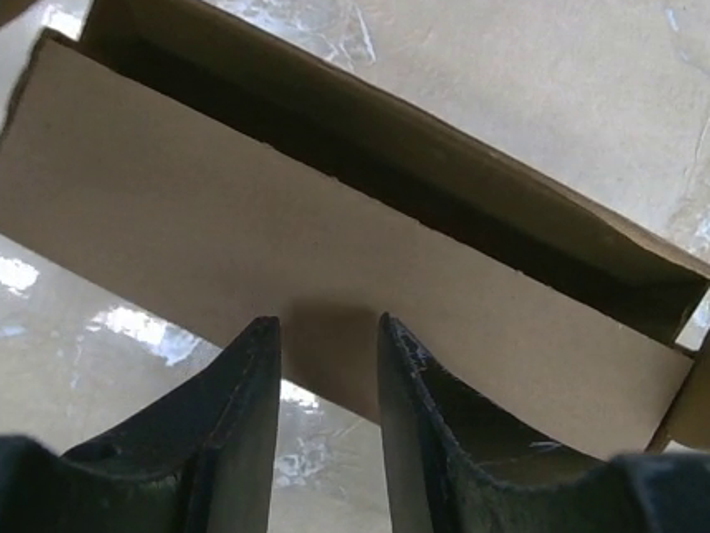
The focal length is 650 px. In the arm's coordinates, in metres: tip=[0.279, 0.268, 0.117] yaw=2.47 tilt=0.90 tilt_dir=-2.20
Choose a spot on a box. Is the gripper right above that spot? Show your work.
Box: pixel (184, 159)
Spot straight below the gripper: (329, 327)
Offset right in the picture ≈ -0.034 m
Offset up in the picture ≈ 0.042 m
Picture right, in the arm's axes = (cos(yaw), sin(yaw)) = (cos(2.47), sin(2.47)) = (-0.783, 0.622)
Picture up, in the arm's axes = (-sin(yaw), cos(yaw)) = (-0.622, -0.783)
Move = offset right * picture right + offset up * picture up = -0.034 * (-0.783, 0.622) + 0.042 * (-0.622, -0.783) = (0.000, -0.054) m
Target = tip + move = (0.279, 0.268) + (0.000, -0.054) = (0.279, 0.214) m
Distance to move = sqrt(0.000^2 + (-0.054)^2) = 0.054 m
Lined up (within 0.02 m)? 0.054 >= 0.02, so no
